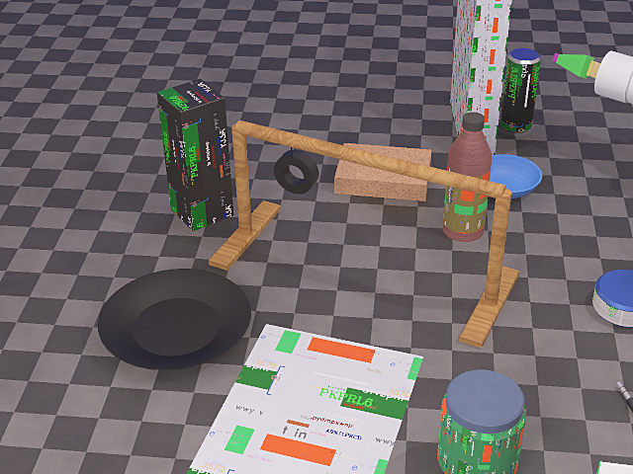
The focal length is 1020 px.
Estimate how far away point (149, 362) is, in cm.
125.2
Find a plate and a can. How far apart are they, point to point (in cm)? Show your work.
Plate: pixel (174, 319), depth ≈ 133.2 cm
Can: pixel (520, 90), depth ≈ 164.8 cm
Gap in the image plane ≈ 62.2 cm
Depth gap = 164.8 − 133.2 = 31.6 cm
Total distance = √(gap in the image plane² + depth gap²) = √(62.2² + 31.6²) = 69.8 cm
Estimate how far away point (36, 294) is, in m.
1.382
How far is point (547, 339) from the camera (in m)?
1.299
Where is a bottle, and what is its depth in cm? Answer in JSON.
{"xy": [471, 162], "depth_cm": 138.4}
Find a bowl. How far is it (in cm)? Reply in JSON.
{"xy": [515, 174], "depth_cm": 158.7}
